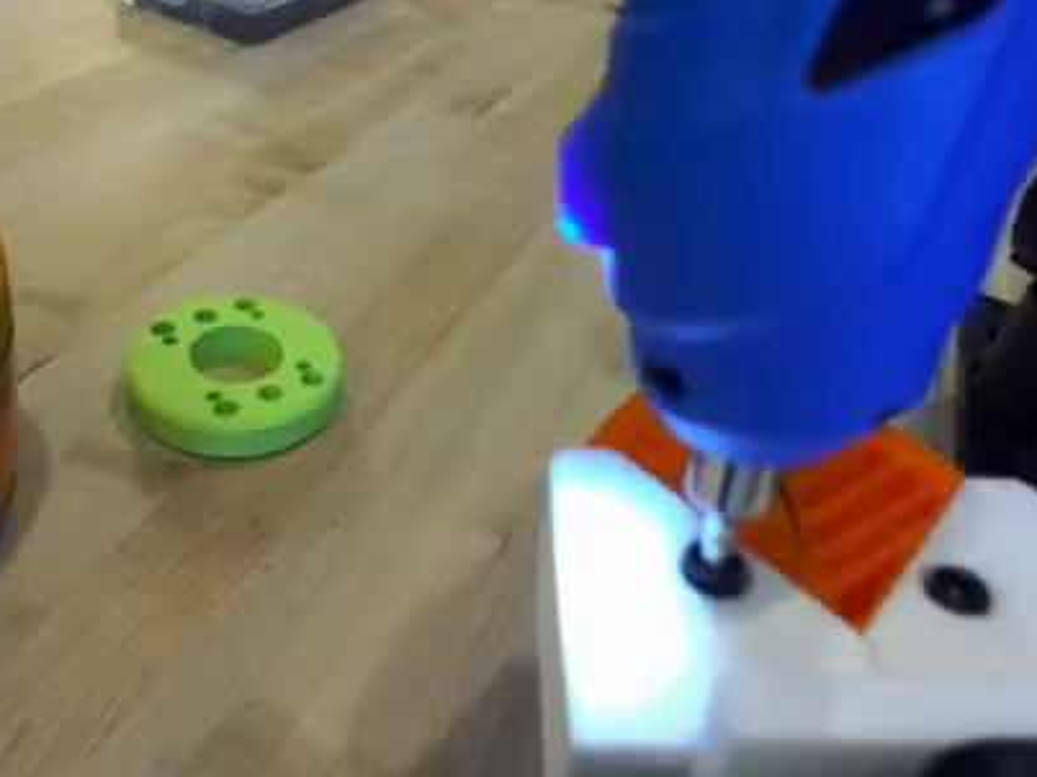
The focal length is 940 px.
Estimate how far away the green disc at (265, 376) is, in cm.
37.1
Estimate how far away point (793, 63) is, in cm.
8.4
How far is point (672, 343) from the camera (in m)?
0.10
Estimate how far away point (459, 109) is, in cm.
67.0
